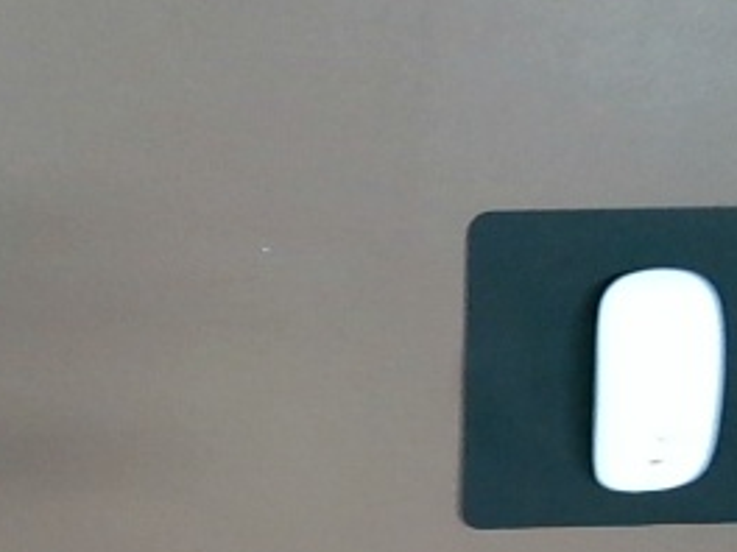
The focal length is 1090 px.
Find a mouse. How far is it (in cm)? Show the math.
Position in the image: (660, 319)
Edge pixels: (656, 490), (662, 270)
Size in the image = sqrt((662 - 656)^2 + (490 - 270)^2) = 220 px
Physical size ≈ 10.9 cm
Distance from the camera = focal length * physical size / size in the image = 1090 * 10.9 / 220 = 54.0 cm
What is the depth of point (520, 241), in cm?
51.0
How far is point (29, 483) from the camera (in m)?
0.55
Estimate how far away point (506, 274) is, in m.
0.52
